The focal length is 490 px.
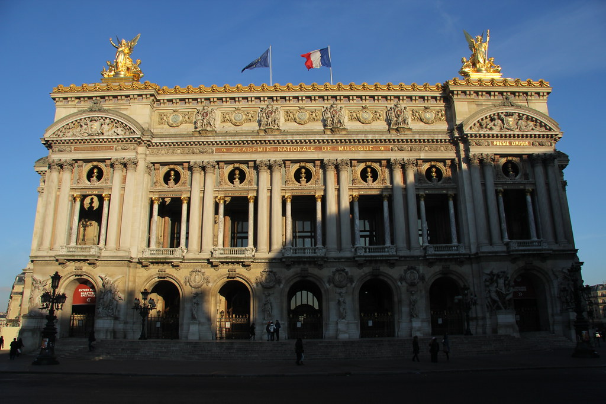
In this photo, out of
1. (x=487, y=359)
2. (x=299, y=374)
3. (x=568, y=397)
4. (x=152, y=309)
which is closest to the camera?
(x=568, y=397)

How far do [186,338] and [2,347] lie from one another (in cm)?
1641

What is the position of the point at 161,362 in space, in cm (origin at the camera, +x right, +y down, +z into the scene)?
(-823, 939, 2847)

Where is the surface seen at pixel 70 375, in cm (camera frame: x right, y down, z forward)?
(-1080, 804, 2264)

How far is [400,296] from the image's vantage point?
38375 millimetres

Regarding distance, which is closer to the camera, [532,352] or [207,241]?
[532,352]

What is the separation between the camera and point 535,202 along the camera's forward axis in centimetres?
4097

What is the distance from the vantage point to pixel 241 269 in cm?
3888

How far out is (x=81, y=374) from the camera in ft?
76.0

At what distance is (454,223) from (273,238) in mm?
15052

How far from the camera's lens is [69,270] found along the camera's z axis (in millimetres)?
38094

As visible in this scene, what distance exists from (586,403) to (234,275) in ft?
94.4

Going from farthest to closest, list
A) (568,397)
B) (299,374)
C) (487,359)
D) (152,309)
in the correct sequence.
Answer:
(152,309) > (487,359) > (299,374) > (568,397)

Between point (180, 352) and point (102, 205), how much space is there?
18.5m

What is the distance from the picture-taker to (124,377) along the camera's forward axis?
22219mm

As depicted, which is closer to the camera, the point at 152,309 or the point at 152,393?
the point at 152,393

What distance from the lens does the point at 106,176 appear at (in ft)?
135

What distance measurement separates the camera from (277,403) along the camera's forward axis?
45.1 feet

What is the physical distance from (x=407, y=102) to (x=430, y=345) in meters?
23.5

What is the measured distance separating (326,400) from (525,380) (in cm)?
896

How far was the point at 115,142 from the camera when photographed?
41406 mm

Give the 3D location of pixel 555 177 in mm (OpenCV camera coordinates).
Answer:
(21100, -2078, 40812)

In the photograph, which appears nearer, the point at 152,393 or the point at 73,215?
the point at 152,393
